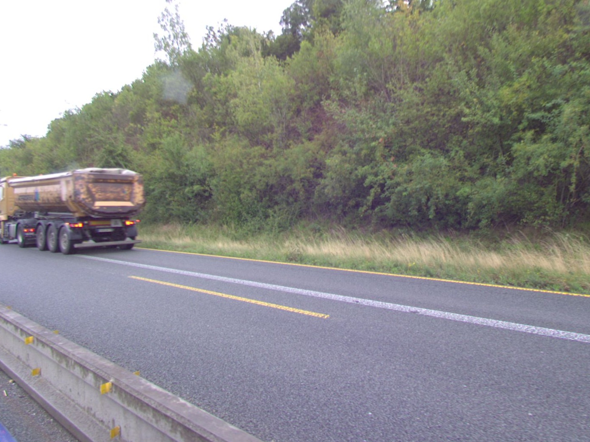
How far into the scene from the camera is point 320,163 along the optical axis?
1830 cm

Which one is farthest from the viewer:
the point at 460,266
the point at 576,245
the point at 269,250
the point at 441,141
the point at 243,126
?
the point at 243,126

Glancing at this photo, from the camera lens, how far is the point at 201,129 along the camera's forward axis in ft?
96.2

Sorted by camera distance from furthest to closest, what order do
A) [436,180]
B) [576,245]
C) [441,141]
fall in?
1. [441,141]
2. [436,180]
3. [576,245]

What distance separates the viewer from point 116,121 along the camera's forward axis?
42.4 meters

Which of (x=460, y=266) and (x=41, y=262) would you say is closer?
(x=460, y=266)

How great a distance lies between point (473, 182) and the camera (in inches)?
473

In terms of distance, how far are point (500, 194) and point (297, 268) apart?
5.44m

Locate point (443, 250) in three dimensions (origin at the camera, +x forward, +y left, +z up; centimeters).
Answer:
(1087, -387, -74)

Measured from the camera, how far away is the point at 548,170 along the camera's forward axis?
9.97m

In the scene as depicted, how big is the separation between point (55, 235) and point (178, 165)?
823 cm

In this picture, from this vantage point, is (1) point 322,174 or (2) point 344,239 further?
(1) point 322,174

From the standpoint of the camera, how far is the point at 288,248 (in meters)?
13.7

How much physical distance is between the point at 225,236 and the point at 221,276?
8.86 meters

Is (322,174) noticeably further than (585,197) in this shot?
Yes

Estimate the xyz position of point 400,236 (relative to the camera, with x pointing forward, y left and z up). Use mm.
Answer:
(13729, -3437, -487)

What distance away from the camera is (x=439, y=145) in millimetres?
15963

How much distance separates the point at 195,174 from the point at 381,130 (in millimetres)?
11233

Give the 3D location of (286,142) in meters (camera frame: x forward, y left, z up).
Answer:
(21.09, 0.40, 3.81)

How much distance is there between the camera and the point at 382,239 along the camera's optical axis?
13777 millimetres

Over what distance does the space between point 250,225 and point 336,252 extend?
563cm

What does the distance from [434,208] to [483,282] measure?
3877 mm

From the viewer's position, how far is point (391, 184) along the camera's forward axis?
15.2 metres
